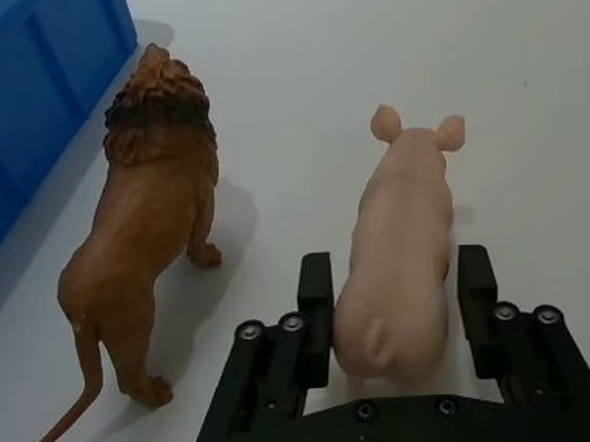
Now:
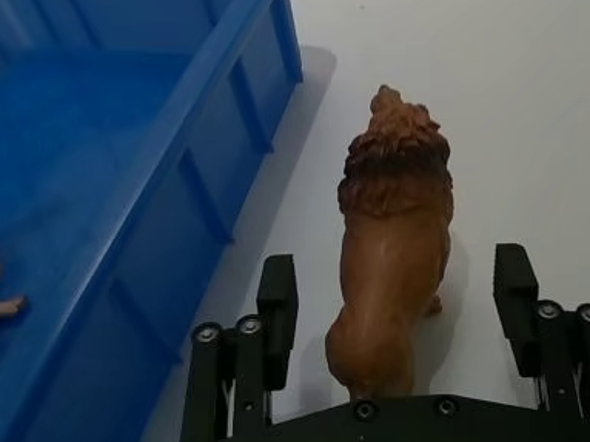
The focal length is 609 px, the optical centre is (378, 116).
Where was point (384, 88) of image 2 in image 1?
[154, 47]
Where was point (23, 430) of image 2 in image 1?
out of view
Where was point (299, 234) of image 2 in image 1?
hidden
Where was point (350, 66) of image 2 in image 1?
[187, 41]
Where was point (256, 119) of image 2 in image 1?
[64, 84]
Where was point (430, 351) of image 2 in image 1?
[204, 302]
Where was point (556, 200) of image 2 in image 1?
[355, 165]
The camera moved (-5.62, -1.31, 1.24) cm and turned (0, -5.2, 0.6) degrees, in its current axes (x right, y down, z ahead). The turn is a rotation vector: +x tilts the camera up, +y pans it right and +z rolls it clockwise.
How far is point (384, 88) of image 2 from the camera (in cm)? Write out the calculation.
In image 1: (154, 47)
Lens distortion: small
Without the rotation = (154, 47) rotated by (0, 5.2, -0.6) degrees = (214, 51)
Disparity in x = 214 - 384 = -170 px
Pixels from centre = 214 - 378 = -164 px
Depth = (focal length * move right - pixels from centre * move ahead) / disparity = (609 * (-5.62) - (-164) * 1.24) / (-170) = (-3422.58 - (-203.36)) / (-170) = -3219.22 / (-170) = 18.9 cm
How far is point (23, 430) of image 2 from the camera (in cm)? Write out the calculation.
In image 1: out of view, so can't triangulate
Depth by eye ~ 12.3 cm
